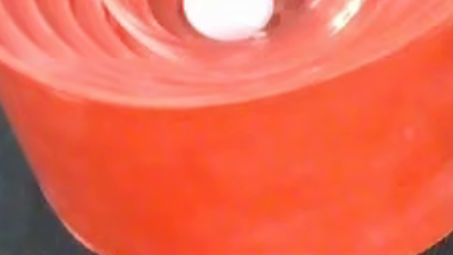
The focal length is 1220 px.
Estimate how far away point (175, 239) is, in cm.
18.7
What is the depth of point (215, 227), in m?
0.182
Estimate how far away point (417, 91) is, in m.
0.167
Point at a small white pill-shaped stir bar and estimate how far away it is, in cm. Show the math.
Pixel: (223, 7)
Edges: (183, 5), (273, 5)
Apparent size = 273 - 183 = 90 px
Actual size: about 1.3 cm
Distance from the camera = focal length * actual size / apparent size = 1220 * 1.3 / 90 = 17.6 cm
